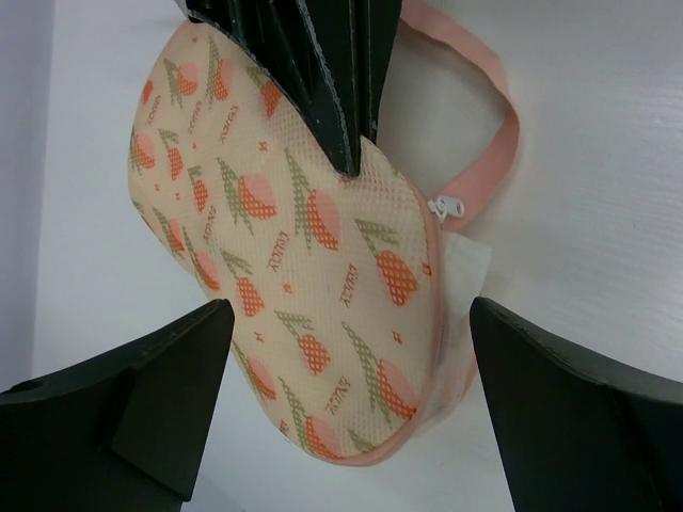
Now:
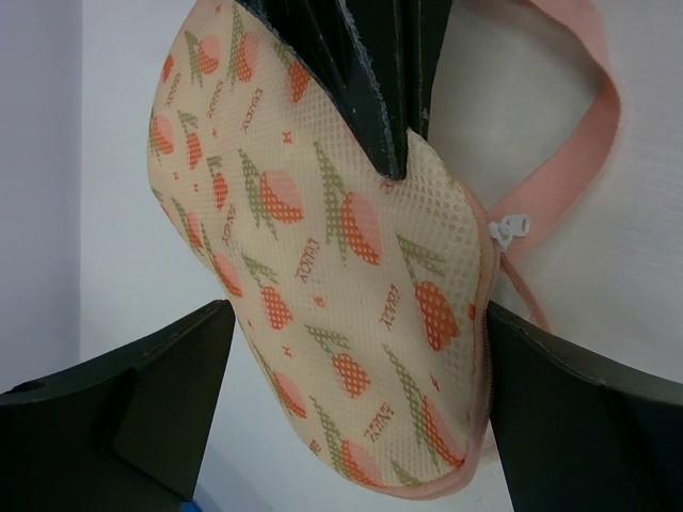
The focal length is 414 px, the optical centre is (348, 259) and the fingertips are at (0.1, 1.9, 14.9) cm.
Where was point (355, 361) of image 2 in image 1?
[318, 340]
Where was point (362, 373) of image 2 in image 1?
[323, 351]
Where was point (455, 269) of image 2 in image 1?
[406, 238]
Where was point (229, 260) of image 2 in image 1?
[209, 257]
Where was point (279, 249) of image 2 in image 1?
[254, 242]
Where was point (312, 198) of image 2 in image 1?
[283, 196]
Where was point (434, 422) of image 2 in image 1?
[390, 381]
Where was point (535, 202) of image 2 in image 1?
[464, 194]
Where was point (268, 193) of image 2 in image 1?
[246, 194]
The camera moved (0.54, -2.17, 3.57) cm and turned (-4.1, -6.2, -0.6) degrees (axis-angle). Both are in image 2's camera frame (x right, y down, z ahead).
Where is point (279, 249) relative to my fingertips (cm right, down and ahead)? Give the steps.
In image 1: (254, 242)
Lens distortion: small
Without the rotation = (254, 242) rotated by (4.1, 6.2, 0.6) degrees = (300, 212)
Shift in y = 212 − 249 = -37 px
Pixels from centre = 212 − 259 = -47 px
Depth = (focal length × move down − pixels from centre × move ahead) ÷ shift = (414 × (-2.17) − (-47) × 3.57) ÷ (-37) = (-898.38 − (-167.79)) ÷ (-37) = -730.59 ÷ (-37) = 19.7 cm
Right of the camera = (x − centre x) × depth ÷ focal length = (279 − 348) × 19.7 ÷ 414 = -3.3 cm
Down from the camera = (y − centre y) × depth ÷ focal length = (249 − 259) × 19.7 ÷ 414 = -0.5 cm
Offset = (right, down, depth) − fingertips = (-3.3, -0.5, 19.7) − (0.1, 1.9, 14.9) = (-3.4, -2.4, 4.8) cm
Between the fingers? no
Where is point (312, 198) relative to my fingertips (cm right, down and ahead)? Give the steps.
In image 1: (283, 196)
Lens distortion: small
Without the rotation = (283, 196) rotated by (4.1, 6.2, 0.6) degrees = (329, 166)
Shift in y = 166 − 198 = -32 px
Pixels from centre = 166 − 259 = -93 px
Depth = (focal length × move down − pixels from centre × move ahead) ÷ shift = (414 × (-2.17) − (-93) × 3.57) ÷ (-32) = (-898.38 − (-332.01)) ÷ (-32) = -566.37 ÷ (-32) = 17.7 cm
Right of the camera = (x − centre x) × depth ÷ focal length = (312 − 348) × 17.7 ÷ 414 = -1.5 cm
Down from the camera = (y − centre y) × depth ÷ focal length = (198 − 259) × 17.7 ÷ 414 = -2.6 cm
Offset = (right, down, depth) − fingertips = (-1.5, -2.6, 17.7) − (0.1, 1.9, 14.9) = (-1.6, -4.5, 2.8) cm
Between the fingers? no
